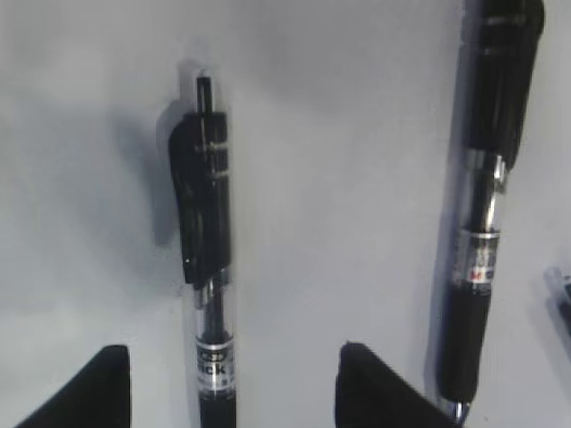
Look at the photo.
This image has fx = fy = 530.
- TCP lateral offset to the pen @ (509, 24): right by 71 mm
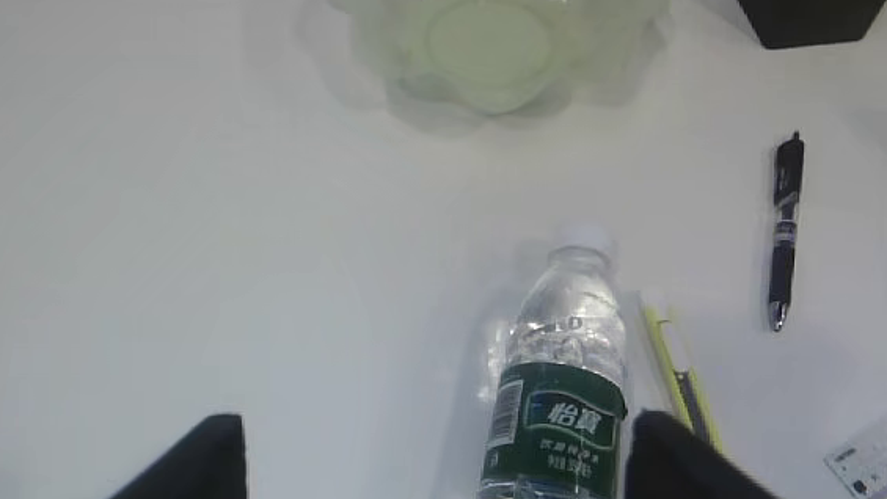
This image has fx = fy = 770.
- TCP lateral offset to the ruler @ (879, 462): right by 225 mm
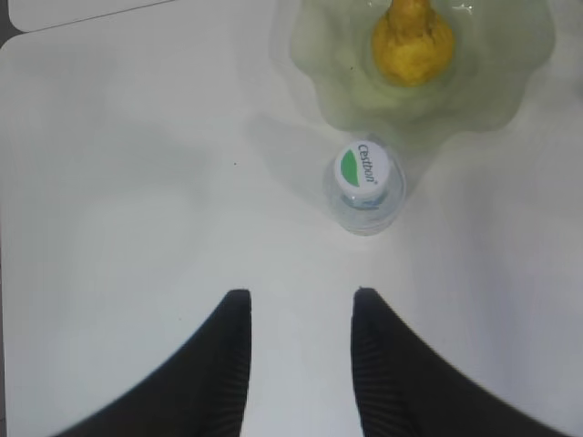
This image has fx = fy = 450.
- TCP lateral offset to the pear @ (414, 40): right by 97 mm
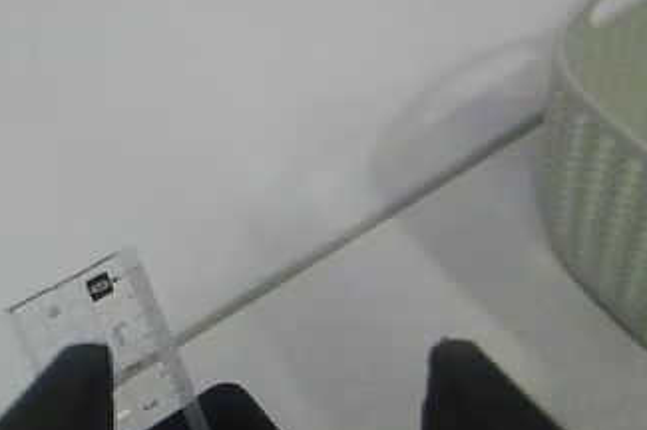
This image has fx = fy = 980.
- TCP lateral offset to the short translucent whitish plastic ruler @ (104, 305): left by 33 mm
